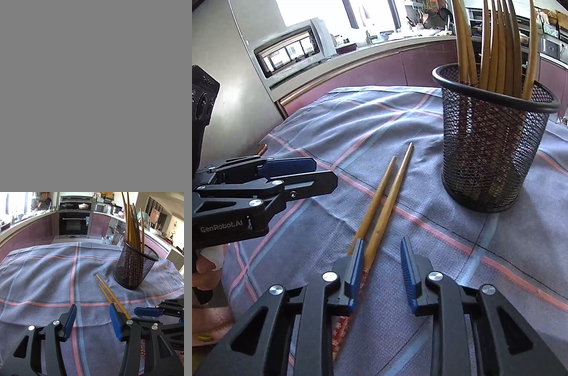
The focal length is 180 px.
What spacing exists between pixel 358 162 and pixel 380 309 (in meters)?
0.152

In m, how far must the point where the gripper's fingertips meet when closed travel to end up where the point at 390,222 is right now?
0.026

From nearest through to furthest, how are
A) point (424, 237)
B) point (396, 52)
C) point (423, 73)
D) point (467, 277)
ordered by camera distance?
1. point (467, 277)
2. point (424, 237)
3. point (396, 52)
4. point (423, 73)

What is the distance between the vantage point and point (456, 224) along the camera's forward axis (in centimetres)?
12.6

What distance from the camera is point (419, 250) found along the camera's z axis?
0.123 meters

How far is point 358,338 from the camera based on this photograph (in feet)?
0.291

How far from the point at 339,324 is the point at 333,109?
0.347m

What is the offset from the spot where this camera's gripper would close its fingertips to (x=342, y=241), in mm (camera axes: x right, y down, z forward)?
(-33, 0, 16)

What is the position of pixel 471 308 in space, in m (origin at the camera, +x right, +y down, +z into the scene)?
(0.042, 0.054, 0.059)

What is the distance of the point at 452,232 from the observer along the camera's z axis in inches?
4.90

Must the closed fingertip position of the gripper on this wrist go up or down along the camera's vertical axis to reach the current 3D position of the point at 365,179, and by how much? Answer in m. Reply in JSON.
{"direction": "up", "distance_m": 0.054}

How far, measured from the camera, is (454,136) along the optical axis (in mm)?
109

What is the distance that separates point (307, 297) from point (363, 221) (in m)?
0.090

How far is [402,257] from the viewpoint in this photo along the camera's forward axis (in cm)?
10.8

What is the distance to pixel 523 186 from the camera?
5.21 inches

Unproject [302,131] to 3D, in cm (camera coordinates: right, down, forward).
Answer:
(-14.5, -10.8, 30.1)

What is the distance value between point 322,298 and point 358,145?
0.189 m

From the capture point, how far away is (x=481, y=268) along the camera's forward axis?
100 mm

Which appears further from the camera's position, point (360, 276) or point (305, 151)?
point (305, 151)

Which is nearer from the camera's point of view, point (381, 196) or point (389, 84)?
point (381, 196)

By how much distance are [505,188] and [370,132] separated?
0.182 meters

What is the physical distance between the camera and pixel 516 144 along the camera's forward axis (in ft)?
0.256

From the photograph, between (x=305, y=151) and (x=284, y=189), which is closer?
(x=284, y=189)

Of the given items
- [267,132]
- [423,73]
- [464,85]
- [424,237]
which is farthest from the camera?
[423,73]

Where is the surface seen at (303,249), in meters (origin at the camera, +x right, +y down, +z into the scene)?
(-0.071, 0.055, 0.146)

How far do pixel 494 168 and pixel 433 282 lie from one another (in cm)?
8.0

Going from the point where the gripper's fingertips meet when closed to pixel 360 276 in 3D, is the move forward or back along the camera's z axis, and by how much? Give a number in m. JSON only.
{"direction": "back", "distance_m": 0.036}
